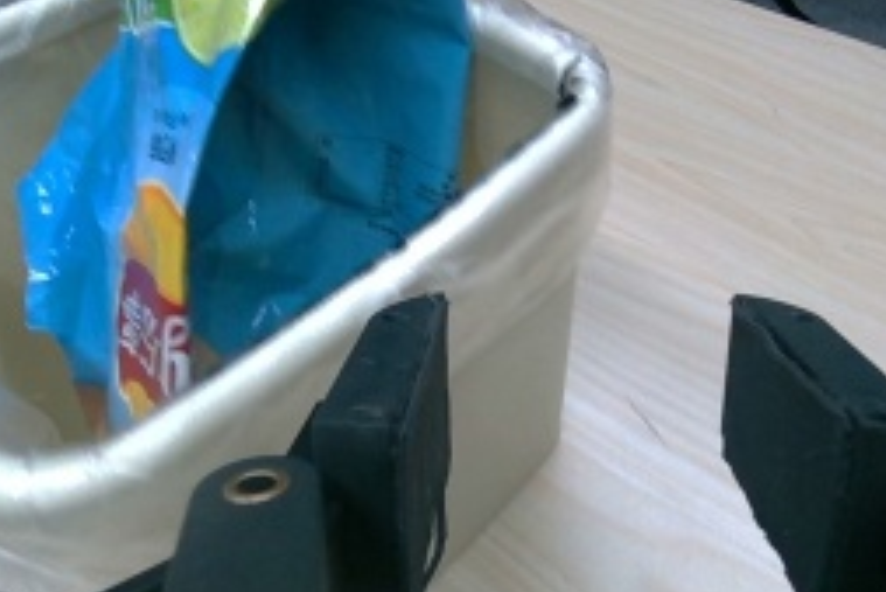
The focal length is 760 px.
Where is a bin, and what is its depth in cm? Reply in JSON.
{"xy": [22, 509], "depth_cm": 11.3}
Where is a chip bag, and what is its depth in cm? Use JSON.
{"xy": [243, 169], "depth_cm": 22.1}
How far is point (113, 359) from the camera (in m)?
0.184
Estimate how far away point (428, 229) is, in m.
0.148
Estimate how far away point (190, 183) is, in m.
0.153
